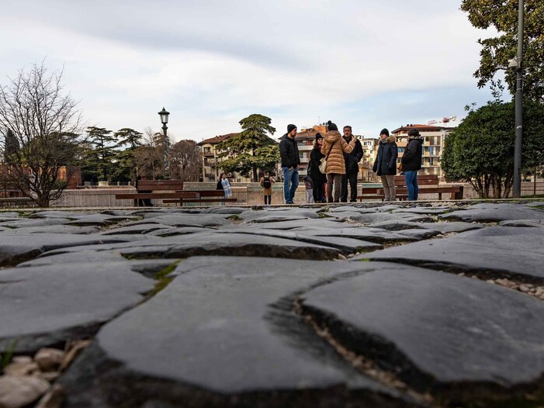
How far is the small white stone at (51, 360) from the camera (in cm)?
87.0
